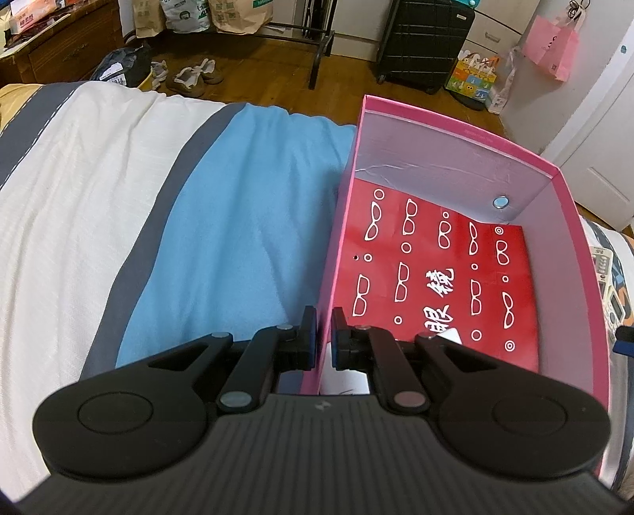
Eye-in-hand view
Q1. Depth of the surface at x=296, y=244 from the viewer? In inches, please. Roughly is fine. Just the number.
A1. 10

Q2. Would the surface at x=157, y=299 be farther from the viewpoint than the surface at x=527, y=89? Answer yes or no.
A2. no

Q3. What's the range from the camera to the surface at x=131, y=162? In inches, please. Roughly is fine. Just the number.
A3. 11

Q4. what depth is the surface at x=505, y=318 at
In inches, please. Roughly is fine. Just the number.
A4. 9

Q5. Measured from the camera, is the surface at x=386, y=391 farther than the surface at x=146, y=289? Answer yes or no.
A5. no

